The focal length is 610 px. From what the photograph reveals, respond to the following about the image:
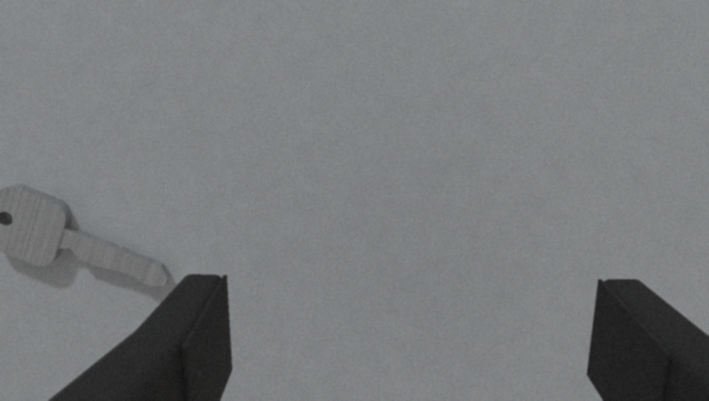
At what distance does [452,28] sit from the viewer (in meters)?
0.152

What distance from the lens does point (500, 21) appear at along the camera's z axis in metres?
0.151

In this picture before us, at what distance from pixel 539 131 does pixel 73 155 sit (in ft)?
0.403

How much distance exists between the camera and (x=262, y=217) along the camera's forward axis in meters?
0.166

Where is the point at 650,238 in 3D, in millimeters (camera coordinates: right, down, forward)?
(79, 10, 163)

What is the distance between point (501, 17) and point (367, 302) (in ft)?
0.272

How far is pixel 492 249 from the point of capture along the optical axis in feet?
0.543

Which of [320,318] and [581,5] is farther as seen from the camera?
[320,318]

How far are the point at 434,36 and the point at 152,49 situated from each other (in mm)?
71

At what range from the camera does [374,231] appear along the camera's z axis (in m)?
0.166

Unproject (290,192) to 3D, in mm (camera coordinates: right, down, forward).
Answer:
(-17, -2, 164)

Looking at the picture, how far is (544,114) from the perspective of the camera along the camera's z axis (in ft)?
0.513

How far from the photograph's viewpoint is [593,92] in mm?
155

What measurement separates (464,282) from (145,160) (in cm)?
9.2

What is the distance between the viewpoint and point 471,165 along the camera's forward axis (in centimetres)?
16.0
